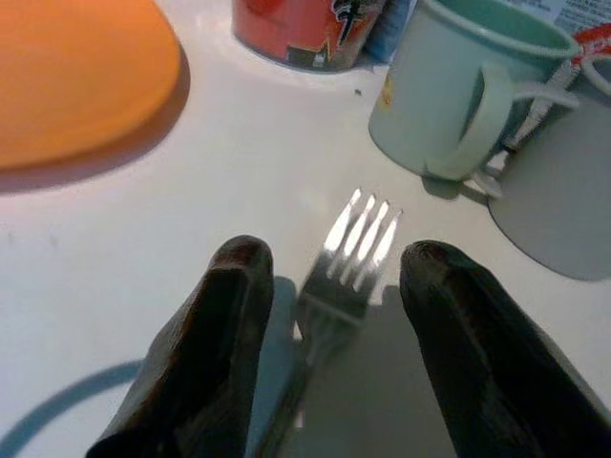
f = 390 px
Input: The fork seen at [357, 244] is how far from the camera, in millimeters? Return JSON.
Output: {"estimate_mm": 172}
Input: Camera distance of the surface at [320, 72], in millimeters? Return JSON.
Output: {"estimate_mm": 280}
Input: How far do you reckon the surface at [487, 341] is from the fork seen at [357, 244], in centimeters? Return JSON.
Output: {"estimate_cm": 10.8}
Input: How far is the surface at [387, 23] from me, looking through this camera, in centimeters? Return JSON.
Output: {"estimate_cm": 29.8}
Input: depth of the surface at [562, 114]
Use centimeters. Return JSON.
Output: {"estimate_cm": 17.3}
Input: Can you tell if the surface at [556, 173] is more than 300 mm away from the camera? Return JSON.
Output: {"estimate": false}
